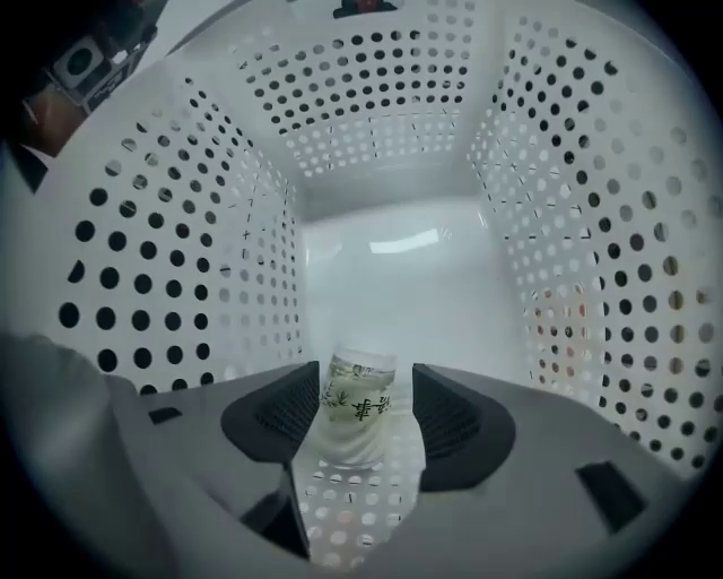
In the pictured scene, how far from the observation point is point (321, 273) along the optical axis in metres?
0.472

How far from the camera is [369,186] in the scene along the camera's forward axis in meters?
0.451

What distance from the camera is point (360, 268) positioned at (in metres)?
0.462

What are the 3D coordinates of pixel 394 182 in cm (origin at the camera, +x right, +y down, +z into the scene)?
(9.2, -29.4, 44.5)

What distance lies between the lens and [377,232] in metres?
0.471

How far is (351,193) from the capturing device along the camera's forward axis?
1.518 feet

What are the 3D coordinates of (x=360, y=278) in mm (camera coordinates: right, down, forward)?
(-5, -17, 457)

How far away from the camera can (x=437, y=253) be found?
0.444 metres

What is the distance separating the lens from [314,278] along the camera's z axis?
18.55 inches

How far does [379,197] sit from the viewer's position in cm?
46.5

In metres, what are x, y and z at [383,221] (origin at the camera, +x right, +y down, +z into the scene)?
(0.060, -0.184, 0.472)

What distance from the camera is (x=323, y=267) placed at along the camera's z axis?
0.474m
